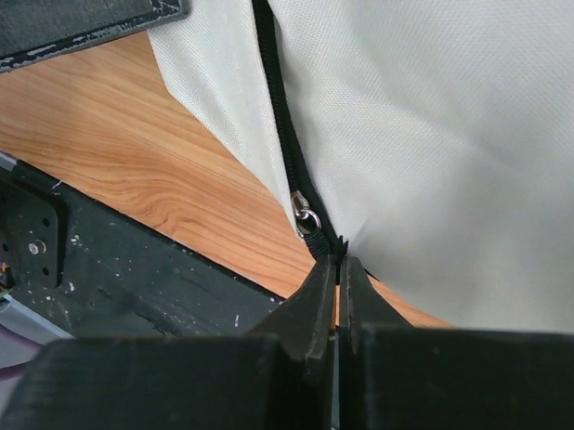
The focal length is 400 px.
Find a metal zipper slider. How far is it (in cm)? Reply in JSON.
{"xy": [309, 223], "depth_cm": 18.4}
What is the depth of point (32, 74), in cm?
24.6
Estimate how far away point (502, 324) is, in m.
0.183
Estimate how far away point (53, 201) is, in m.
0.263
